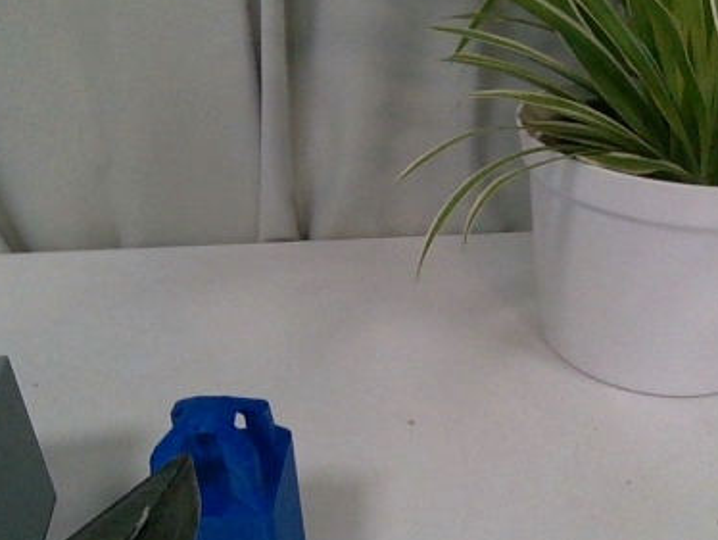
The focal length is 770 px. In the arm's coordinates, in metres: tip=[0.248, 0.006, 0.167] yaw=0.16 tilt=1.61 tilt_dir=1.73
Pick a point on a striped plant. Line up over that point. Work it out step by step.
Striped plant: pixel (688, 62)
Where the gripper would land: below the picture
Offset right in the picture ≈ 0.111 m
Offset up in the picture ≈ 0.300 m
Picture right, in the arm's axes = (cos(yaw), sin(yaw)) = (cos(0.16), sin(0.16)) = (0.987, 0.159)
Picture up, in the arm's axes = (-sin(yaw), cos(yaw)) = (-0.159, 0.987)
Move = offset right × picture right + offset up × picture up = 0.111 × (0.987, 0.159) + 0.300 × (-0.159, 0.987) = (0.062, 0.314) m
New position = tip + move = (0.248, 0.006) + (0.062, 0.314) = (0.310, 0.320) m
Distance to move = √(0.062² + 0.314²) = 0.320 m
Lined up before moving (within 0.02 m)? 0.320 ≥ 0.02, so no
